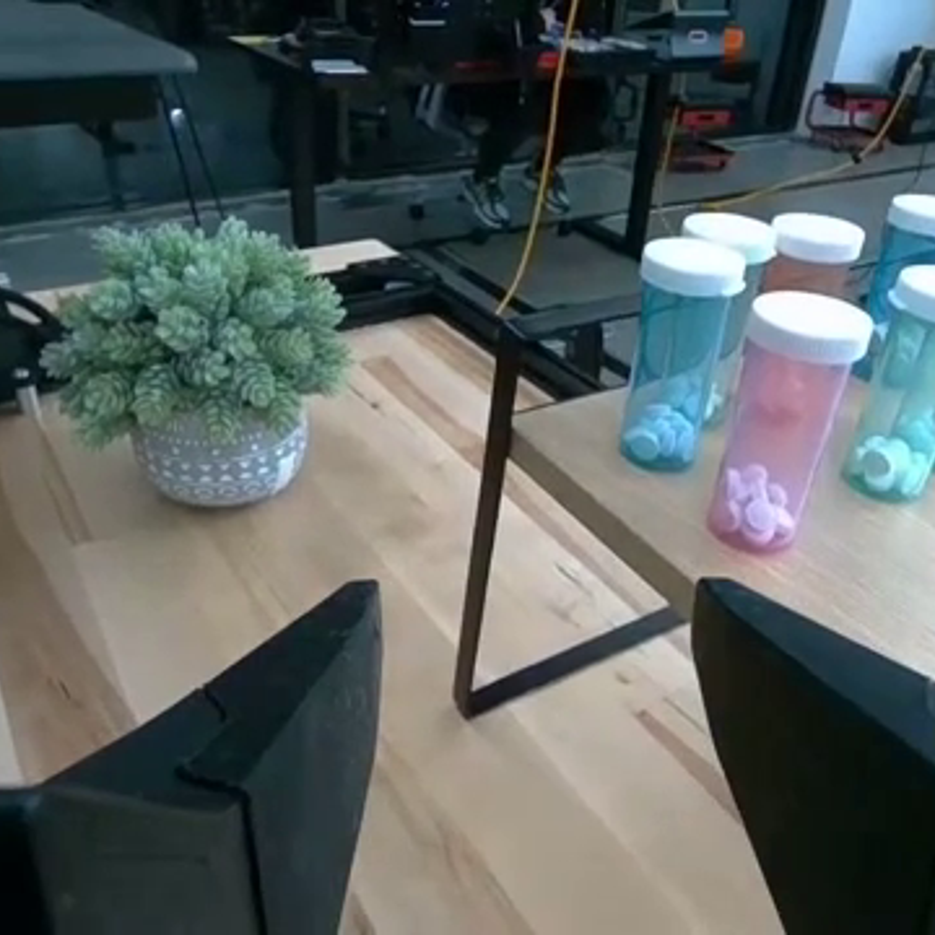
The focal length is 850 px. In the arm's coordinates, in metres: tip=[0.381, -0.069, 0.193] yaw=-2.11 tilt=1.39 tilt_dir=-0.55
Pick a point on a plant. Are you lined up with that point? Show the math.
Plant: pixel (203, 333)
Spot straight below the gripper: below the picture
Error right in the picture ≈ -0.130 m
Error up in the picture ≈ 0.280 m
Picture right, in the arm's axes = (cos(yaw), sin(yaw)) = (cos(-2.11), sin(-2.11)) = (-0.513, -0.858)
Picture up, in the arm's axes = (-sin(yaw), cos(yaw)) = (0.858, -0.513)
Move = error right × picture right + error up × picture up = -0.130 × (-0.513, -0.858) + 0.280 × (0.858, -0.513) = (0.307, -0.032) m
New position = tip + move = (0.381, -0.069) + (0.307, -0.032) = (0.688, -0.101) m
Length of the move = √(0.307² + (-0.032)²) = 0.309 m
Lined up (within 0.02 m)? 0.309 ≥ 0.02, so no
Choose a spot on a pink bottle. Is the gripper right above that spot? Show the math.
Pink bottle: pixel (809, 328)
Spot straight below the gripper: below the picture
Error right in the picture ≈ 0.062 m
Error up in the picture ≈ 0.087 m
Picture right, in the arm's axes = (cos(yaw), sin(yaw)) = (cos(-2.11), sin(-2.11)) = (-0.513, -0.858)
Picture up, in the arm's axes = (-sin(yaw), cos(yaw)) = (0.858, -0.513)
Move = error right × picture right + error up × picture up = 0.062 × (-0.513, -0.858) + 0.087 × (0.858, -0.513) = (0.043, -0.098) m
New position = tip + move = (0.381, -0.069) + (0.043, -0.098) = (0.424, -0.167) m
Length of the move = √(0.043² + (-0.098)²) = 0.107 m
Lined up (within 0.02 m)? 0.107 ≥ 0.02, so no
